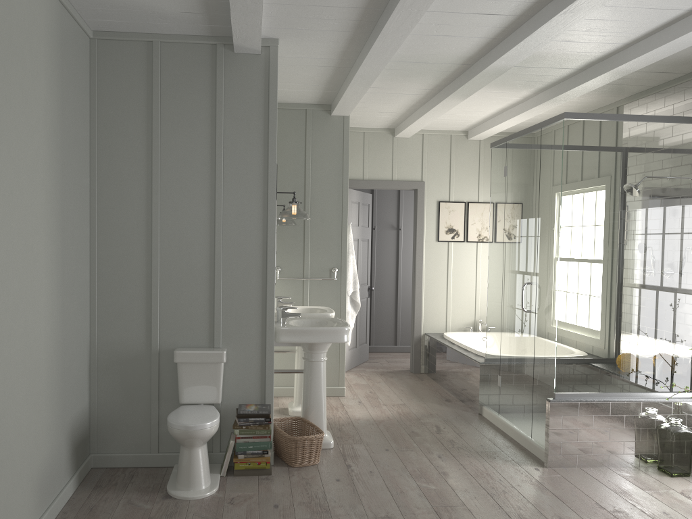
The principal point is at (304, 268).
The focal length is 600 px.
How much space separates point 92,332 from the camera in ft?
12.5

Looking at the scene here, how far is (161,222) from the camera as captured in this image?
383cm

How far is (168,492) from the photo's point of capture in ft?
11.4

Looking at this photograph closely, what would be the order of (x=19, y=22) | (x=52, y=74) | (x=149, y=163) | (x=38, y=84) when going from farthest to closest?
(x=149, y=163)
(x=52, y=74)
(x=38, y=84)
(x=19, y=22)

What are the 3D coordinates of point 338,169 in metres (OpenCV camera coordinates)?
(0.32, -0.95, 5.68)

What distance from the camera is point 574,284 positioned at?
398cm

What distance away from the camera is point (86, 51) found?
3.67 meters

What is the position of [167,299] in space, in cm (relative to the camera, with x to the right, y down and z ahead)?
(-88, 19, 386)

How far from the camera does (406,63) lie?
4298 millimetres

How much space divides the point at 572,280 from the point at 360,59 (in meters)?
2.05

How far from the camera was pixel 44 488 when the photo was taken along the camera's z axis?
302cm

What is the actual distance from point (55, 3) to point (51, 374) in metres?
1.92

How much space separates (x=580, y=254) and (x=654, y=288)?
0.57 m

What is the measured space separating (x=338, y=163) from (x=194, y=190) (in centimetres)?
217

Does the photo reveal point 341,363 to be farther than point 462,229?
No

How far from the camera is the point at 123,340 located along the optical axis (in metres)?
3.85

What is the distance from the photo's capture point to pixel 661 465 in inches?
155

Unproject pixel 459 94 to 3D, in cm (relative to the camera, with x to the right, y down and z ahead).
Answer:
(124, -140, 478)

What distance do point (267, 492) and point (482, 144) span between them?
484cm

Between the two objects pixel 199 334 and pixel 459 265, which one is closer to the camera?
pixel 199 334

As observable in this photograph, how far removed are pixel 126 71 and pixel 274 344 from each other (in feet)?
6.83

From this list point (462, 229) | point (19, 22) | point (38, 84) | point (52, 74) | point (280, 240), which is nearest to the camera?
point (19, 22)
